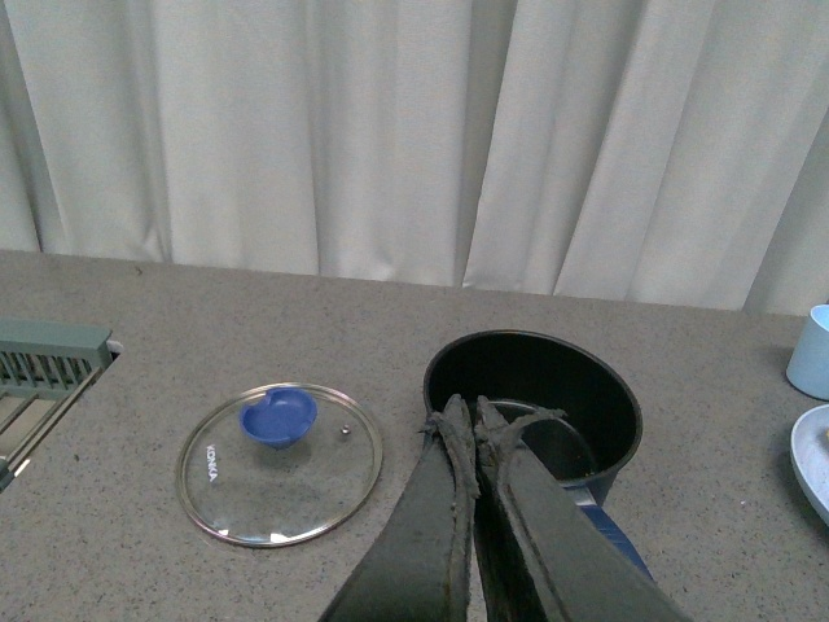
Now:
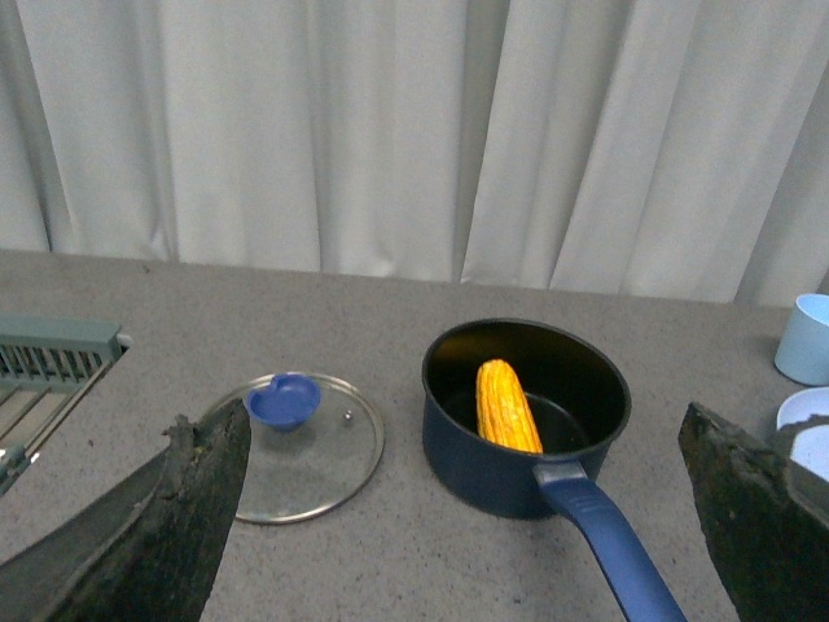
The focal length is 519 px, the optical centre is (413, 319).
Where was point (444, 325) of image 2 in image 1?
[446, 333]
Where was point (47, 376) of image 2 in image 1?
[35, 382]
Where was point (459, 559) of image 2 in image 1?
hidden
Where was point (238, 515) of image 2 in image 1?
[229, 538]
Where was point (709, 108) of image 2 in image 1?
[722, 111]
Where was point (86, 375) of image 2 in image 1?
[75, 381]
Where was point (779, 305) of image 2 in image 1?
[789, 312]
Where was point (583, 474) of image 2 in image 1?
[592, 502]
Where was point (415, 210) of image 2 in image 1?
[416, 213]
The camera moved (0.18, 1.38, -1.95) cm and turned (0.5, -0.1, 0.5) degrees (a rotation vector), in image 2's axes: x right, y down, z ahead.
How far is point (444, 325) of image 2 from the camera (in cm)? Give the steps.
Match in image 1: (446, 333)
Lens distortion: small
With the camera's turn undone = (446, 333) rotated by (-0.5, 0.1, -0.5) degrees = (447, 337)
Parallax in y = 337 - 325 = 12 px
Pixels from centre = 337 - 319 = 18 px
Depth = (focal length × move down - pixels from centre × move ahead) / parallax = (519 × 1.38 - 18 × (-1.95)) / 12 = (716.22 - (-35.1)) / 12 = 751.32 / 12 = 62.6 cm
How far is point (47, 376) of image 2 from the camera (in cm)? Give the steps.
Match in image 1: (35, 382)
Lens distortion: small
With the camera's turn undone = (35, 382) rotated by (-0.5, 0.1, -0.5) degrees = (37, 390)
Parallax in y = 390 - 376 = 14 px
Pixels from centre = 390 - 319 = 71 px
Depth = (focal length × move down - pixels from centre × move ahead) / parallax = (519 × 1.38 - 71 × (-1.95)) / 14 = (716.22 - (-138.45)) / 14 = 854.67 / 14 = 61.0 cm
